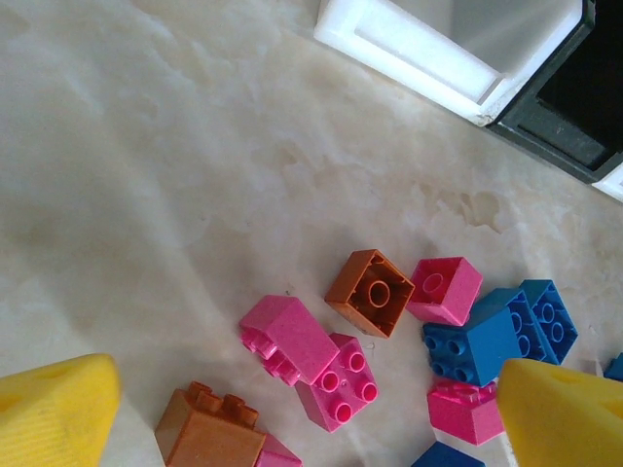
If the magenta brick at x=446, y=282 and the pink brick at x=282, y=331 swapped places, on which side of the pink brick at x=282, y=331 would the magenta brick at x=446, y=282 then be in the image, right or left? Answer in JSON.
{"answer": "left"}
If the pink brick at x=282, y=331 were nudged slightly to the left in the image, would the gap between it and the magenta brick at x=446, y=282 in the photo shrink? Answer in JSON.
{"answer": "no"}
